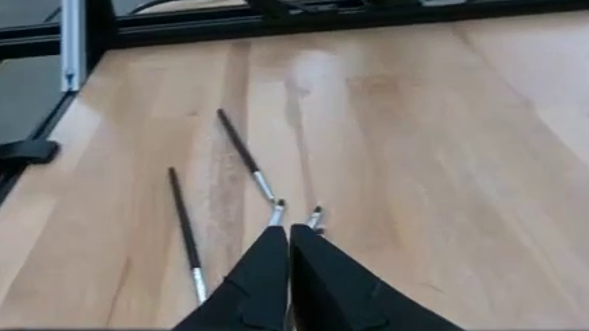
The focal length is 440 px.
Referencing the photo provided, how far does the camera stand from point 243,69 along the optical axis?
465mm

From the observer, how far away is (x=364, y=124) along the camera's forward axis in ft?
1.222

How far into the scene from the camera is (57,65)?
0.522m

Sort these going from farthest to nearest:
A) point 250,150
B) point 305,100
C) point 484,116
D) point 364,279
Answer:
point 305,100 → point 484,116 → point 250,150 → point 364,279

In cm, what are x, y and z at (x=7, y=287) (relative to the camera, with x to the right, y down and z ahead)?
(-17.1, 7.3, 24.1)

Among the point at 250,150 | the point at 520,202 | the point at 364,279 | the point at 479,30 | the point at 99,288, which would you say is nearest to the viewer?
the point at 364,279

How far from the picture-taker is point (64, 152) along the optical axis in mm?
351

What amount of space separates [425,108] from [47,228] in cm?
31.3

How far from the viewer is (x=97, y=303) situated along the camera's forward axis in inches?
9.17

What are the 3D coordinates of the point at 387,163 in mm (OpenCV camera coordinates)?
(66, -1, 329)

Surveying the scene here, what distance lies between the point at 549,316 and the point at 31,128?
1.345 feet

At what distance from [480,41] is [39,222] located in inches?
18.29

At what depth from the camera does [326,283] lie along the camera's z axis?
7.4 cm

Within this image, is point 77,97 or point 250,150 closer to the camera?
point 250,150

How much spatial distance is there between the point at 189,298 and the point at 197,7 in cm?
46.0

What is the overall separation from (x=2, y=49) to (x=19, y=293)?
0.423m

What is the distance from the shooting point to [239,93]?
421mm

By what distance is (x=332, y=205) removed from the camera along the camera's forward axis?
0.295m

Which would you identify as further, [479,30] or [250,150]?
[479,30]

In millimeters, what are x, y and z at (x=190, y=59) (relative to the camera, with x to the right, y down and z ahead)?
(-119, -121, 491)

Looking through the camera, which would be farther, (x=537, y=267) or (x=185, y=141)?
(x=185, y=141)

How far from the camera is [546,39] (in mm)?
491

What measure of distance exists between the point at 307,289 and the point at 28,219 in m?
0.278
